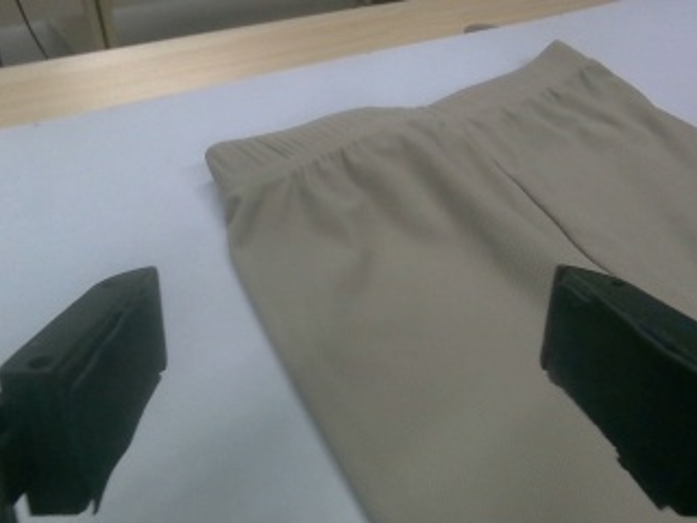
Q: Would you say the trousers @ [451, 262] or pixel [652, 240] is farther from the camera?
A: pixel [652, 240]
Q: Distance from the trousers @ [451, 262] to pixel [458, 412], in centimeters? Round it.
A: 7 centimeters
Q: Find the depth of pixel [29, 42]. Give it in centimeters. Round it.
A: 140 centimeters
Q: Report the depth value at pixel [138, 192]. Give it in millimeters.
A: 198 millimeters
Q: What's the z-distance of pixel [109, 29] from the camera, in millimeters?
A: 1222 millimeters
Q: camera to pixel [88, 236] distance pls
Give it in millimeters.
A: 178 millimeters
